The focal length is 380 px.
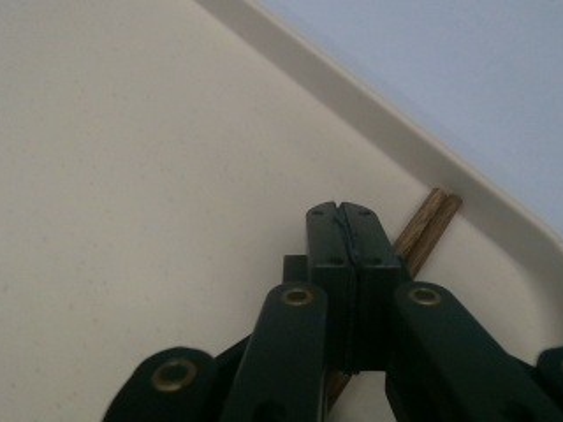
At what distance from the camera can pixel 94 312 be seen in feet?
0.360

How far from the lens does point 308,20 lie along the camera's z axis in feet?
0.502

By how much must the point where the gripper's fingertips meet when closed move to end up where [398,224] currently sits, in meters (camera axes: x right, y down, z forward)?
(0.020, -0.002, 0.004)

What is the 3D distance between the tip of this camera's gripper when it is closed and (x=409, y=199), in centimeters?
2.7

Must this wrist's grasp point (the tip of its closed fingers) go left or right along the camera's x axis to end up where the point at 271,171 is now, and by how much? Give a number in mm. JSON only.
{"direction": "left", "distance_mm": 19}

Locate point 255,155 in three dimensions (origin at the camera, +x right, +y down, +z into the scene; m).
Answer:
(-0.008, -0.018, 0.127)

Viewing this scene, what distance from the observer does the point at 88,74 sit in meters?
0.142

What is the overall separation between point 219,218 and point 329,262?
5.2 centimetres

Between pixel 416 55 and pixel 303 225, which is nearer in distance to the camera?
pixel 303 225

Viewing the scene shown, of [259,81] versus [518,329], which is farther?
[259,81]

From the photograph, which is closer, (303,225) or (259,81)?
(303,225)

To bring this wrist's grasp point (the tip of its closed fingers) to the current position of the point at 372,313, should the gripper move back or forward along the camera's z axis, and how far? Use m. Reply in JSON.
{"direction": "back", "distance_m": 0.036}

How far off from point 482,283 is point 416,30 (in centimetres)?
10.3

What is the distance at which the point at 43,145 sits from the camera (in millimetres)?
132

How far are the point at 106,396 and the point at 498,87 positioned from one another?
0.531 feet

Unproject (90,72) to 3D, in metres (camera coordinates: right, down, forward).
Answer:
(-0.069, -0.050, 0.143)

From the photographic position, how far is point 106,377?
0.338ft

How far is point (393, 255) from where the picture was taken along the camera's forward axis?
0.077m

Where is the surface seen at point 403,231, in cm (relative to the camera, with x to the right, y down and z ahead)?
(3.7, 0.6, 11.4)

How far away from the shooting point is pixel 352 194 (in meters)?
0.120

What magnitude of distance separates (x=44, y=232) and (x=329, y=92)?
10.0 centimetres

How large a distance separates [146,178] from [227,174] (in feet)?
0.085

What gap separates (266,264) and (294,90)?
0.209ft

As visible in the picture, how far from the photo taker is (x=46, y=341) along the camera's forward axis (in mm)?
107

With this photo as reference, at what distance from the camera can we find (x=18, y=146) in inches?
5.19
